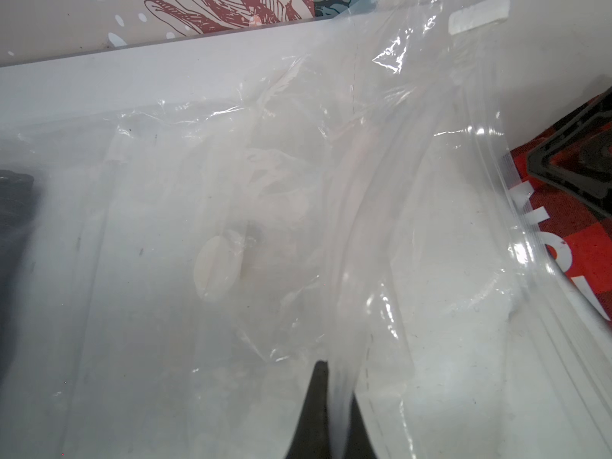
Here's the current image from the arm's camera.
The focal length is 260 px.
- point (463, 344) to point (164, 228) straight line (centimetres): 25.9
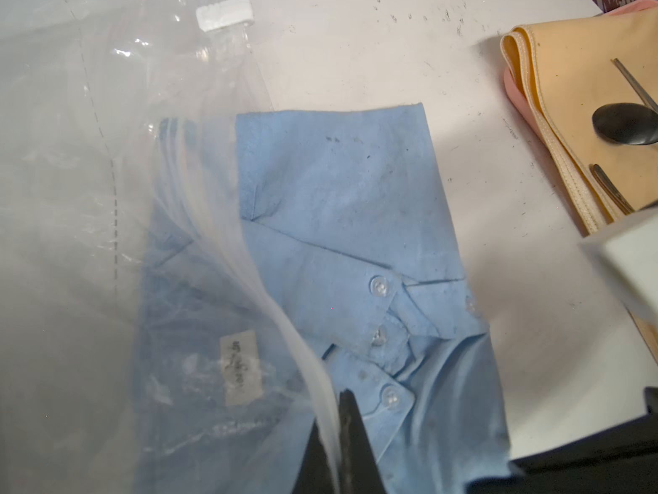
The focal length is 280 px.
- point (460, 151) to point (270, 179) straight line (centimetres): 16.0
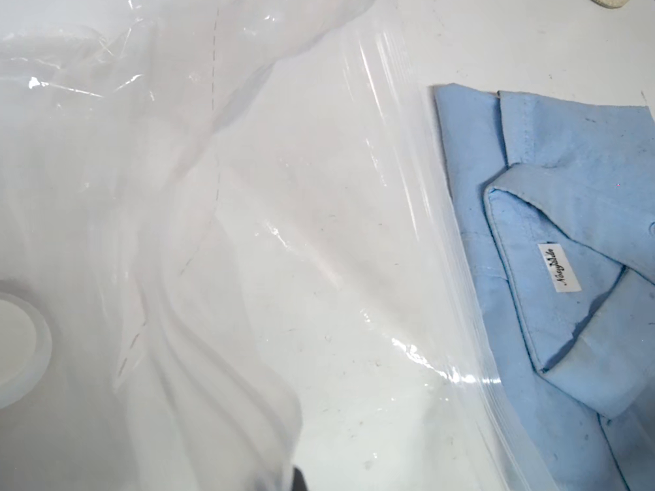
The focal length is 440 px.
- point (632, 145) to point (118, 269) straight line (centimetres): 39.7
